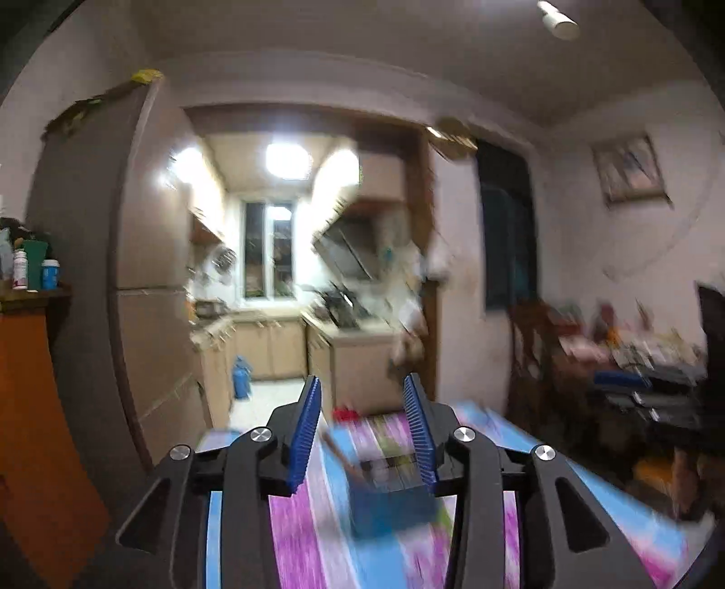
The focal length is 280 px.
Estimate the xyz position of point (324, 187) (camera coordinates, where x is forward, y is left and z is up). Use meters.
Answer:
(2.579, 0.371, 1.206)

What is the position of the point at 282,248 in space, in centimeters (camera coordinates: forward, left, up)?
(351.9, 104.5, 79.8)

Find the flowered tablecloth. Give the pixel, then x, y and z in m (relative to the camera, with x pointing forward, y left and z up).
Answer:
[298,530], at (0.326, 0.098, -0.347)

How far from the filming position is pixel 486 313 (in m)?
1.729

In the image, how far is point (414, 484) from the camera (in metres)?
0.304

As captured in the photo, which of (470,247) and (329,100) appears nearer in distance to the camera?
(329,100)

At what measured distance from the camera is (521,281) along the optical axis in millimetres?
1997

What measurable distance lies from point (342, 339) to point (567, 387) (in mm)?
1275

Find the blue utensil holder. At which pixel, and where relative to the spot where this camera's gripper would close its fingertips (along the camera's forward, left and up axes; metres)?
(389, 498), offset (0.166, -0.036, -0.208)

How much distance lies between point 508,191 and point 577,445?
196.6 cm

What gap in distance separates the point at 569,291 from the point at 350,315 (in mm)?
1860

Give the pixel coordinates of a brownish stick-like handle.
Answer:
[337,451]

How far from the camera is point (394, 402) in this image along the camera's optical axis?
6.196ft

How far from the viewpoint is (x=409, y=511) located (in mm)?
307

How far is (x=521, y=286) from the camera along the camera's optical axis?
1.995 m

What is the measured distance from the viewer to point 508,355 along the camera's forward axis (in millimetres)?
1842

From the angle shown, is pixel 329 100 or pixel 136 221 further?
pixel 329 100

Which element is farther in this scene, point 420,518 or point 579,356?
point 579,356

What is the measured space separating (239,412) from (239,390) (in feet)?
1.224

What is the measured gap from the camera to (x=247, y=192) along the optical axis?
10.431 ft
